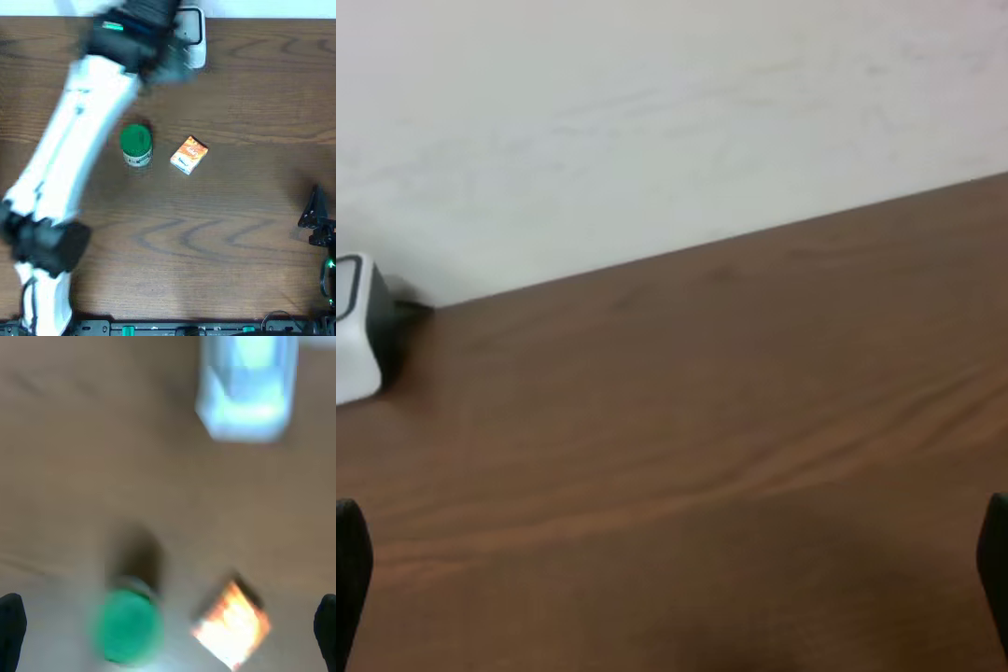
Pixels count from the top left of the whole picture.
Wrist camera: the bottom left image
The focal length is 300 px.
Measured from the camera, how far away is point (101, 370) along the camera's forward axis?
0.399 meters

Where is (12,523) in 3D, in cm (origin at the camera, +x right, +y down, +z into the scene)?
(-19.1, 2.5, 37.1)

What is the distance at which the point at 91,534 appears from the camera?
1.229 ft

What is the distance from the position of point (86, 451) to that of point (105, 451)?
25mm

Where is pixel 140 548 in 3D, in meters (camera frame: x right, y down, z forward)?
(-0.034, 0.055, 0.376)

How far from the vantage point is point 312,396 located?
1.354ft

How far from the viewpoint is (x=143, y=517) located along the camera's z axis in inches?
14.96

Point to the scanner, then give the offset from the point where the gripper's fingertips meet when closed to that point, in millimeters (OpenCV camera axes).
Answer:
(247, 386), offset (89, -163, 238)

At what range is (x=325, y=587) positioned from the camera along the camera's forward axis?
1.257ft

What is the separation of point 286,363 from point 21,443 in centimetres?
32.8

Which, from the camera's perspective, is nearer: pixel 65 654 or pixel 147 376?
pixel 65 654

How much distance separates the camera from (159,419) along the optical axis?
396mm

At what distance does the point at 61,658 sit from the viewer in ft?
1.167

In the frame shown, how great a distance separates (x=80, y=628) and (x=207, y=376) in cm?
33.8

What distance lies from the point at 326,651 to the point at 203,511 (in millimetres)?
299

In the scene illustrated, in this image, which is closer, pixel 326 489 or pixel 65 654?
pixel 65 654

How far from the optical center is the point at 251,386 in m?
0.333
